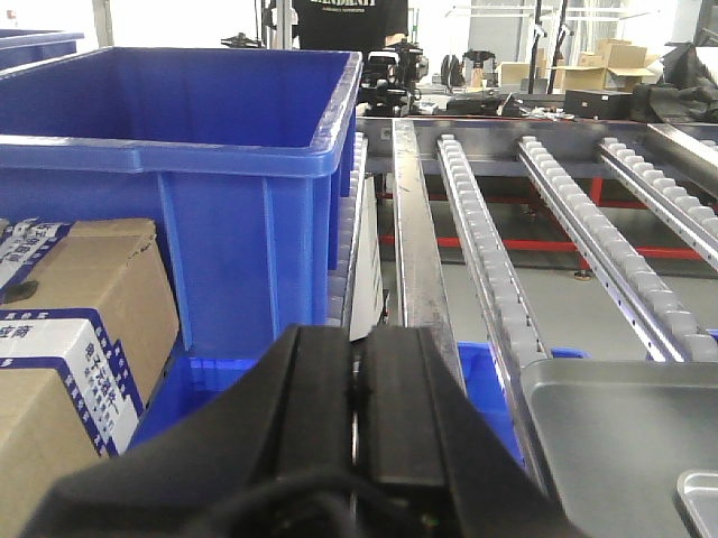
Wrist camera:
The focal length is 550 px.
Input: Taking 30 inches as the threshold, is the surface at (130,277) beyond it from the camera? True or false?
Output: false
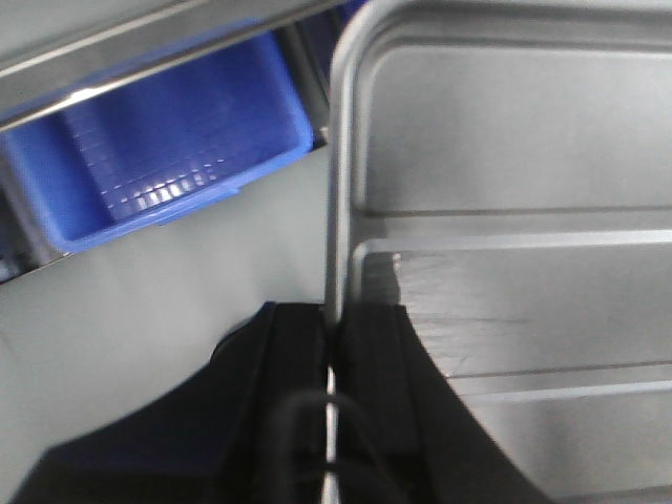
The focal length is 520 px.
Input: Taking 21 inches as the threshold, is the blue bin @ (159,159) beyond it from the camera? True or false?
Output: true
